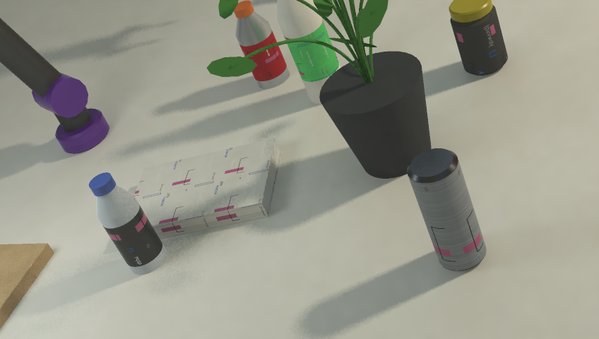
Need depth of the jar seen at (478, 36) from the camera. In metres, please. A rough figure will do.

About 1.2 meters

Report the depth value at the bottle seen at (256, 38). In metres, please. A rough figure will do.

About 1.4 meters

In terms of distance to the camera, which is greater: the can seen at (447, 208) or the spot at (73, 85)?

The spot at (73, 85)

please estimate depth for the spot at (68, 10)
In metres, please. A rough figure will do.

About 2.0 meters

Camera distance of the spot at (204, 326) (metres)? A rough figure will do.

About 1.1 meters

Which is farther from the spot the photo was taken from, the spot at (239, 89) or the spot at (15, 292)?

The spot at (239, 89)

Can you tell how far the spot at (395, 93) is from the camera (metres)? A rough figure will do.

About 1.1 meters

